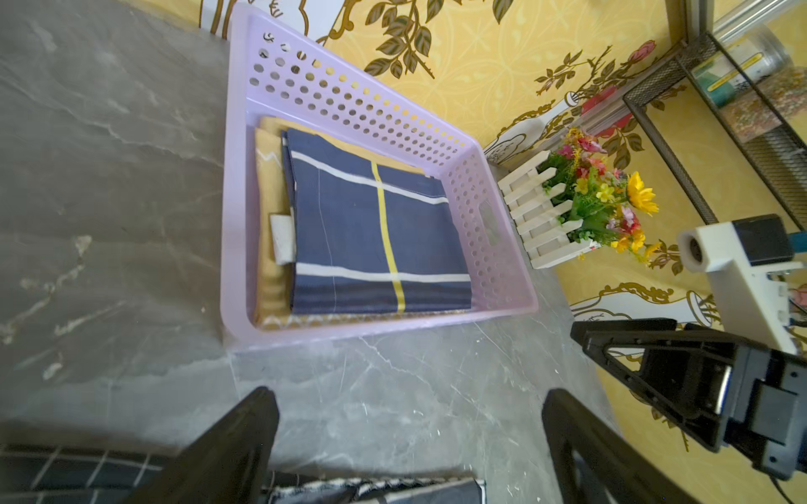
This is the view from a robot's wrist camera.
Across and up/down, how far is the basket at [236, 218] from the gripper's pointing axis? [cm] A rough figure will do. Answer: Left by 9 cm, then up by 3 cm
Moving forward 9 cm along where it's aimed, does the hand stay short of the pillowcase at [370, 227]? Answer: Yes
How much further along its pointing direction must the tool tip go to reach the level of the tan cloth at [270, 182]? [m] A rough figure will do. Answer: 0.17 m
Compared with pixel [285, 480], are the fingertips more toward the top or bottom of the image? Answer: Top
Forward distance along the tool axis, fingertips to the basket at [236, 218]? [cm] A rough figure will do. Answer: 8 cm
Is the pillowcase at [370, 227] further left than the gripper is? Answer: Yes
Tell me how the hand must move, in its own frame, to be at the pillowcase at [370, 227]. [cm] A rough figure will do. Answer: Left by 4 cm, then down by 3 cm, then forward by 20 cm
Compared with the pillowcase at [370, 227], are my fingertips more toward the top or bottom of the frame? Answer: Bottom
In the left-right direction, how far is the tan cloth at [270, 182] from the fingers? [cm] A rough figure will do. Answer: Left by 12 cm
